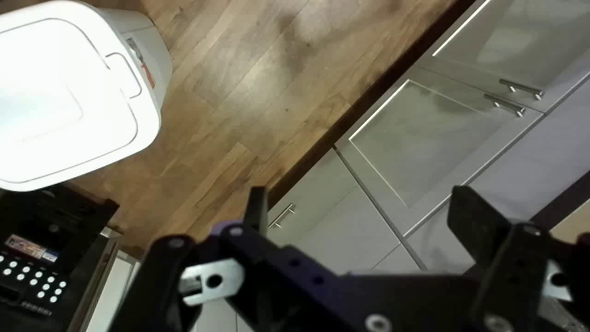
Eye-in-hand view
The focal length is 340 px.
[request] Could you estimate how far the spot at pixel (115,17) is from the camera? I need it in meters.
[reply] ~0.768 meters
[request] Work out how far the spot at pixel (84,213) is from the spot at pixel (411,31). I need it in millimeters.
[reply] ~1441 millimeters
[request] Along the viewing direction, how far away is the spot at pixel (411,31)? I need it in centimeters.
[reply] ~132.7 centimeters
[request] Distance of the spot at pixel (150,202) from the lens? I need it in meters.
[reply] ~1.423 meters
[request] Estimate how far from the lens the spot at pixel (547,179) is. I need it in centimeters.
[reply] ~64.7 centimeters
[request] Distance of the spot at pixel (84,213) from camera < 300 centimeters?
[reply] yep
